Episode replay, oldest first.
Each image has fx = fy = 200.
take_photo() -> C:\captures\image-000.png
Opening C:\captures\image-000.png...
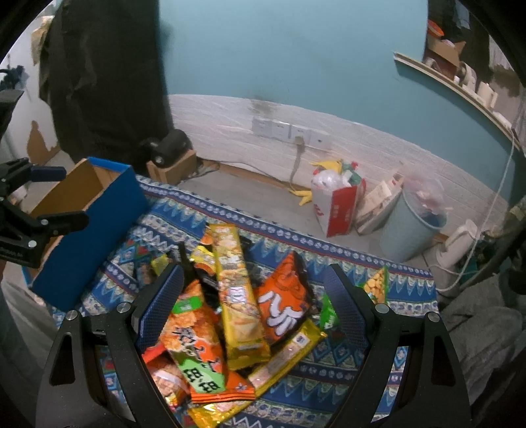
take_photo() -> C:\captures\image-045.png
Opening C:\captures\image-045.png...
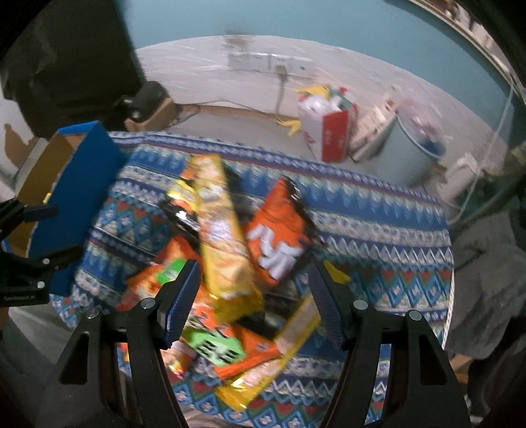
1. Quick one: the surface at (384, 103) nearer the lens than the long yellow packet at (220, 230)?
No.
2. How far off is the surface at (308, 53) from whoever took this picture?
About 21.4 inches from the camera.
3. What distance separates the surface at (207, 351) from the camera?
About 6.5 inches from the camera.
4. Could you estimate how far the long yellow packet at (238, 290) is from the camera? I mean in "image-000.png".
Estimated at 9.0 inches.
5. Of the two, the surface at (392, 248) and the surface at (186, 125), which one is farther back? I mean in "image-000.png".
I'd go with the surface at (186, 125).
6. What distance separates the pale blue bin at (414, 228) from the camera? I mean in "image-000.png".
It's roughly 22.0 inches from the lens.
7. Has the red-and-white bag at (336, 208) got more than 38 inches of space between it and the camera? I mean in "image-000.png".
No.
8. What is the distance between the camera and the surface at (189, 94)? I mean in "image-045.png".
Around 34.1 inches.
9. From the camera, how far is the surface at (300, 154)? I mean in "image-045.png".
About 31.5 inches.
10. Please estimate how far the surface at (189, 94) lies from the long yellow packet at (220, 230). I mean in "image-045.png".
Around 37.8 inches.
